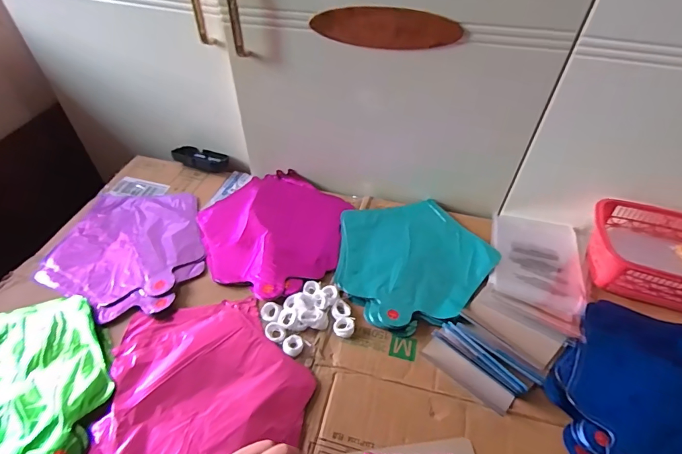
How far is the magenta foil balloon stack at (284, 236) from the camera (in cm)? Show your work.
Edge pixels: (203, 209), (353, 209)
Physical size ≈ 24.4 cm
Size in pixels = 353 - 203 = 150 px
Focal length ≈ 400 px
Depth = focal length · physical size / size in pixels = 400 · 24.4 / 150 = 65.1 cm
